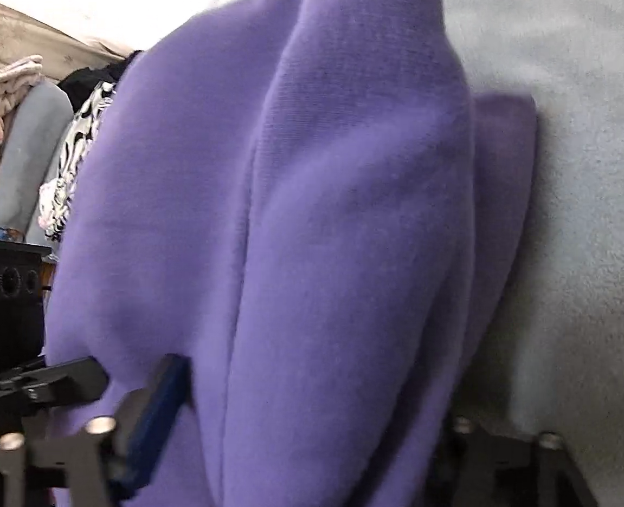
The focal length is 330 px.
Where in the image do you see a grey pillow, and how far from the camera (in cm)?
(24, 153), 75.8 cm

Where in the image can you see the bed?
(604, 169)

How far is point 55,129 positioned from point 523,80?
1.290 metres

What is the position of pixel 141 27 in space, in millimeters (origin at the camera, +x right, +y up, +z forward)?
(-696, 996, 1051)

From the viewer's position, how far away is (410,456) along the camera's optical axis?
62mm

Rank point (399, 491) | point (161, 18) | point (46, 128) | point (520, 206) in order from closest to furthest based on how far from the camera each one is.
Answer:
point (399, 491)
point (520, 206)
point (46, 128)
point (161, 18)

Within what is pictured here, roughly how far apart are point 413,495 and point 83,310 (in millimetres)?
148

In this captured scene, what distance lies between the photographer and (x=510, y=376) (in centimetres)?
8.3

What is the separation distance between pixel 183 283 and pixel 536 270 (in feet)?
0.400

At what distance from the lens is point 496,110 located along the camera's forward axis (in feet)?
0.354

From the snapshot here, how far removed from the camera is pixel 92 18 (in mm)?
935

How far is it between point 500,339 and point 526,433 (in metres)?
0.031

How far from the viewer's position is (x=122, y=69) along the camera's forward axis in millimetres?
1102

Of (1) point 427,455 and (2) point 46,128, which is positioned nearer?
(1) point 427,455

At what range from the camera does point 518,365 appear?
8.3 cm

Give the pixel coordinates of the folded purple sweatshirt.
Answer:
(333, 251)

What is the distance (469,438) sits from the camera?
67 mm

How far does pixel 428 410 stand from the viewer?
6.5cm

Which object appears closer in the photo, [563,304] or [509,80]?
[563,304]

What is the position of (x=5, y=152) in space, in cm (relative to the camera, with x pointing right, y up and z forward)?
(-101.9, 37.0, 72.9)
